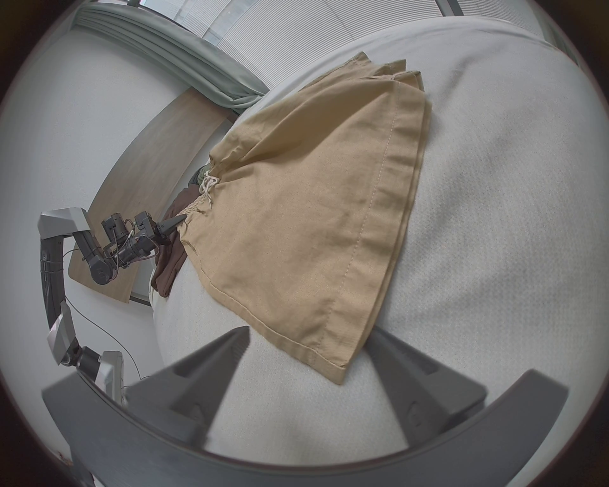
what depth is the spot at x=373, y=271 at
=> ~75 mm
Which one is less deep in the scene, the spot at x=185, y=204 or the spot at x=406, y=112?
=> The spot at x=406, y=112
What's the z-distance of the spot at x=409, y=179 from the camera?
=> ~77 mm
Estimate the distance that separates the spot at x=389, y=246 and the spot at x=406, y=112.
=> ~101 mm
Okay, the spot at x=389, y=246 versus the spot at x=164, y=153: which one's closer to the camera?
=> The spot at x=389, y=246
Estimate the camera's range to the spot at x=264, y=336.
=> ~103 mm
